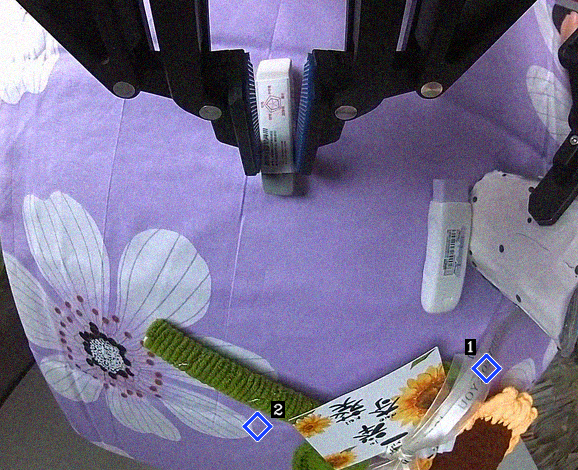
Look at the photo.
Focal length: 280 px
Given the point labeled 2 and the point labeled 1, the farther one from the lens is the point labeled 2.
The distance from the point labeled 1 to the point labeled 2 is 189 millimeters.
